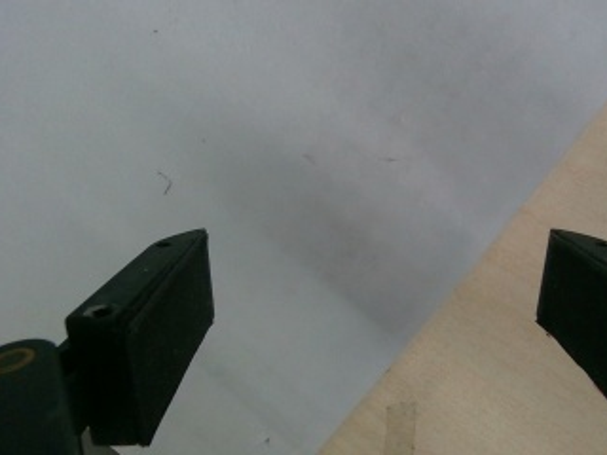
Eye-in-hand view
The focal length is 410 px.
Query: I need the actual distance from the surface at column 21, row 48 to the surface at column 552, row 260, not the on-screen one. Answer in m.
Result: Around 0.191 m.
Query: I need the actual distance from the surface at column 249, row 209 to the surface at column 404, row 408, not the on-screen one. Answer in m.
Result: Around 0.104 m.
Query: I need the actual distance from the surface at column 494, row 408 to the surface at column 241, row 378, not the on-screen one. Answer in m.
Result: Around 0.102 m.
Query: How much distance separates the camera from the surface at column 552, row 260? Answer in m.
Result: Around 0.089 m.
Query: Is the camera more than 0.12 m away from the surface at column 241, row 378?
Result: Yes.
